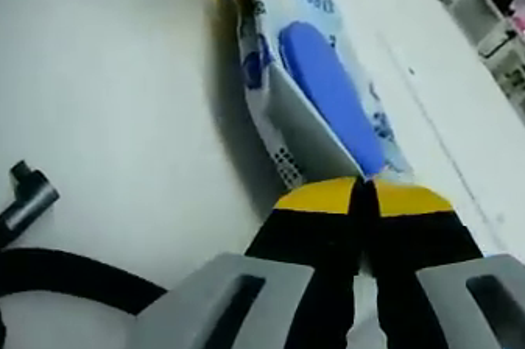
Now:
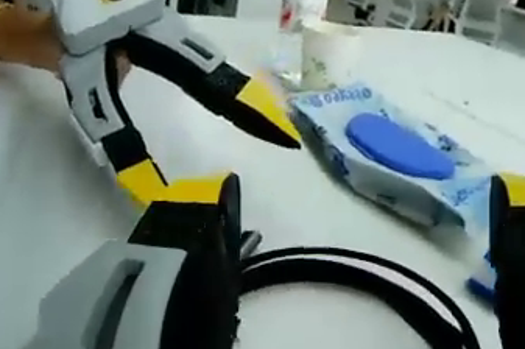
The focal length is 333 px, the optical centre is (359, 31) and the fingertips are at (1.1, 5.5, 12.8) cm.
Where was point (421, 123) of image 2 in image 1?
[365, 80]
